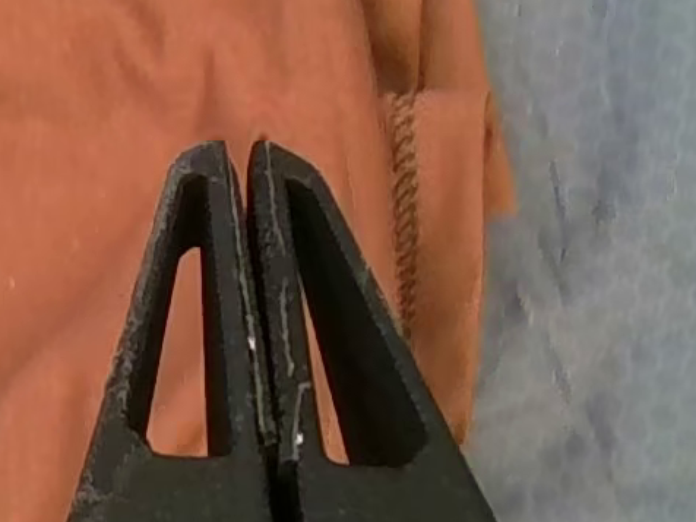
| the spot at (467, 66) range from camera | 259 mm. |
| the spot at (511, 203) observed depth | 256 mm. |
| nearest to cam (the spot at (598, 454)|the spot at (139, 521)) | The spot at (139, 521). |
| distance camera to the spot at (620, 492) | 257 mm. |
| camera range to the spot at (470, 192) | 239 mm. |
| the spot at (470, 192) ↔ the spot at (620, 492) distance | 86 mm. |
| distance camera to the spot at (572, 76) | 269 mm. |
